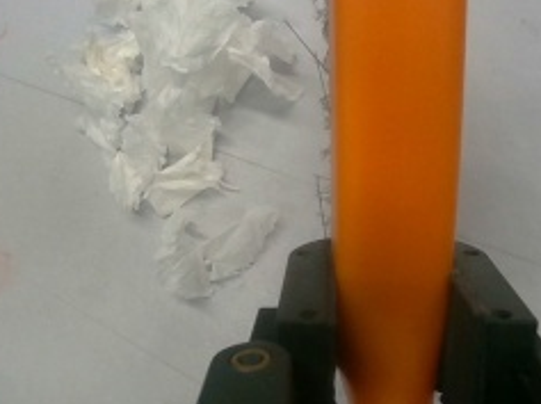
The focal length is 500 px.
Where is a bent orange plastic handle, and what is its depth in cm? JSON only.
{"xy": [396, 17], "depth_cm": 7.8}
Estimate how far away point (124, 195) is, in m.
0.226
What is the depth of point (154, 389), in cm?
20.3
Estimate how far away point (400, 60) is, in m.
0.080
